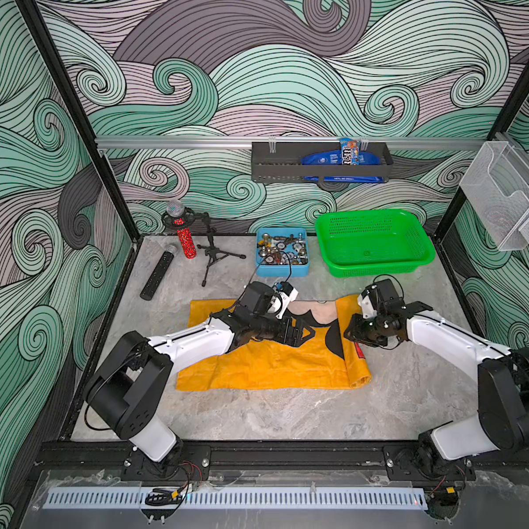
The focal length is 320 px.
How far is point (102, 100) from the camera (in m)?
0.888
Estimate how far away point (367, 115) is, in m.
0.928
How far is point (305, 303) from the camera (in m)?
1.028
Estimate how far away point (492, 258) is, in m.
0.989
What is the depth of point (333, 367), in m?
0.895
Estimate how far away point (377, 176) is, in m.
0.917
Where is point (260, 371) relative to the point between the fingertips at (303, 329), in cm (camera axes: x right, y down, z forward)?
-11.4, 12.3, 3.2
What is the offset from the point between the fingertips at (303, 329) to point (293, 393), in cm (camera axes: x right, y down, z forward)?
-2.4, 17.1, 0.3
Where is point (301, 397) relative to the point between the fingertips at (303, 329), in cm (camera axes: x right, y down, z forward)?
-0.4, 17.8, -0.5
